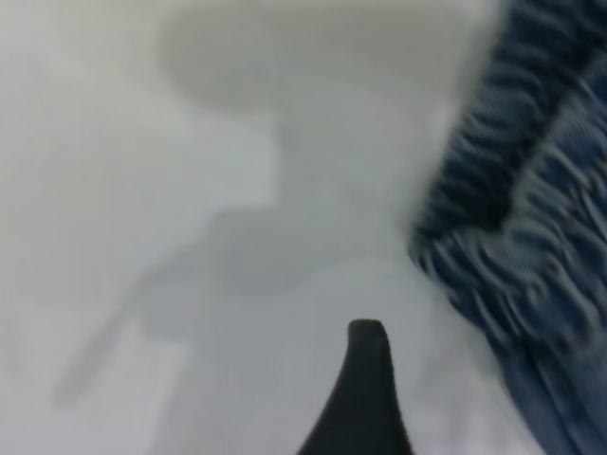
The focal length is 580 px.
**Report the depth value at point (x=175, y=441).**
19.3 centimetres

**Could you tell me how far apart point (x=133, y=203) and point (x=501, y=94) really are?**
11.4 centimetres

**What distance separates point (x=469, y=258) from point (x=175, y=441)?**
11.2 centimetres

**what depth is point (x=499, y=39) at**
17.1 centimetres

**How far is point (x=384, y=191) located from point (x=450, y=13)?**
5.5 centimetres

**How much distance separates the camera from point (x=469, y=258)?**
16.9 centimetres

